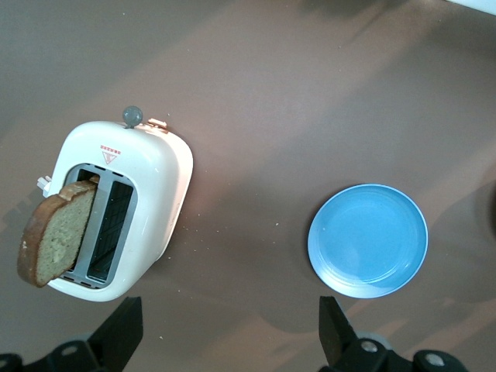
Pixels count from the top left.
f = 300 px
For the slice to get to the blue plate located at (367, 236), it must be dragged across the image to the right.
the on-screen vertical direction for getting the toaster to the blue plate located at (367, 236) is down
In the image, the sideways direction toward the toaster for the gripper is left.
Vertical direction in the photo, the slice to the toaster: up.
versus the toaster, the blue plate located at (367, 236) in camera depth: farther
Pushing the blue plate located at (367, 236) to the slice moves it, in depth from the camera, closer
